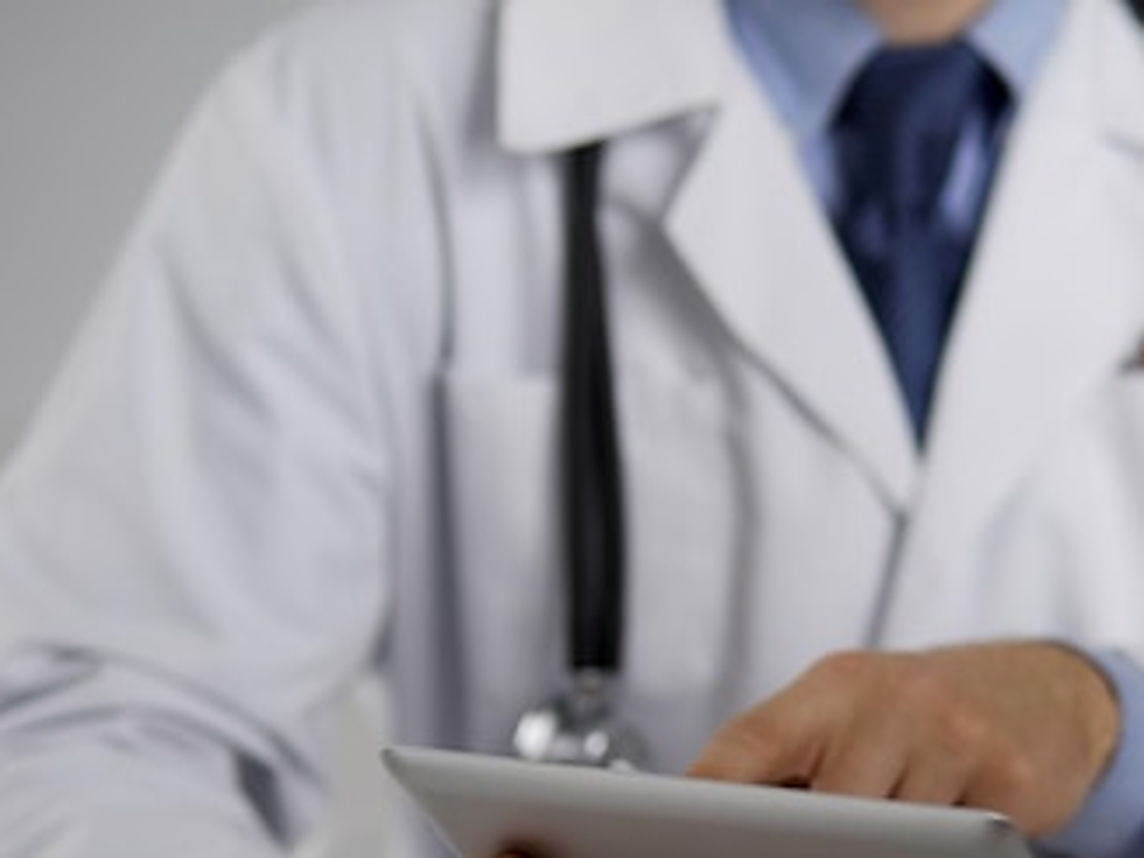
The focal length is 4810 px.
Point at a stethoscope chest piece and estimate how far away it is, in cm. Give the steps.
Pixel: (578, 730)
Edge pixels: (519, 723), (638, 737)
Apparent span = √((638 − 519)² + (737 − 723)²) = 120 px
Physical span ≈ 4.1 cm
Distance = focal length × physical span / apparent span = 4810 × 4.1 / 120 = 164.3 cm
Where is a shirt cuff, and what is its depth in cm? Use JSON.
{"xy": [1117, 810], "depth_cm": 157.9}
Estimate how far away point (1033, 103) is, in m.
1.742
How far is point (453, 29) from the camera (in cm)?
173.8
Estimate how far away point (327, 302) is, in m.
1.679
